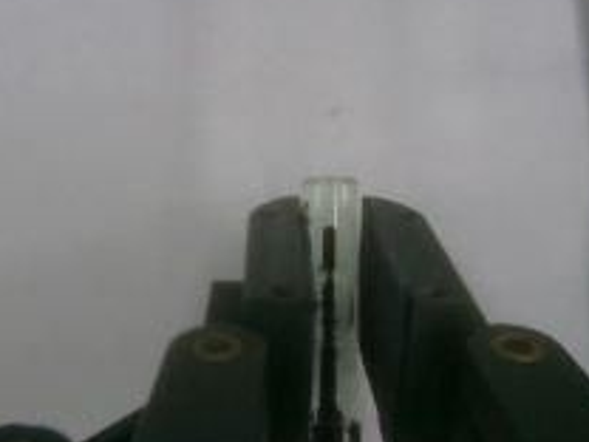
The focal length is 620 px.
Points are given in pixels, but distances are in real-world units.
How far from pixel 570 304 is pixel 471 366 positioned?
7.0 cm

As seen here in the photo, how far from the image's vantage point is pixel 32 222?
122 mm

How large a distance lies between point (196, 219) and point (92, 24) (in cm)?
4.8

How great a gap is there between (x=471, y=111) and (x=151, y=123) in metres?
0.067

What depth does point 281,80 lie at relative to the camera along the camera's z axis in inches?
5.10

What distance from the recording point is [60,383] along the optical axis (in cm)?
11.7

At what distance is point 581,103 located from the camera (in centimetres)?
13.3

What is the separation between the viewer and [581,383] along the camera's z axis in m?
0.061

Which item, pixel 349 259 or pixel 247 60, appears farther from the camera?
pixel 247 60

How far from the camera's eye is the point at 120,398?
0.117 m

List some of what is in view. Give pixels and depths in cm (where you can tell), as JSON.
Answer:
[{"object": "table", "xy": [29, 80], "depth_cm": 12.7}, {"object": "small clear tube", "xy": [329, 196]}]

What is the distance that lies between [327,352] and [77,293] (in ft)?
0.182

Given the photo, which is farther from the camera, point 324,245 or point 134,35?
point 134,35

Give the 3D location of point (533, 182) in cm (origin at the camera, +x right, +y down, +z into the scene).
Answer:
(5.0, -0.8, 12.9)

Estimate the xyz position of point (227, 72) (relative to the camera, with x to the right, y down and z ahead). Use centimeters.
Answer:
(-1.4, -3.1, 12.9)

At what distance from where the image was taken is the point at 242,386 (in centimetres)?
6.0

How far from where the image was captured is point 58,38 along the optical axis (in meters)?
0.129
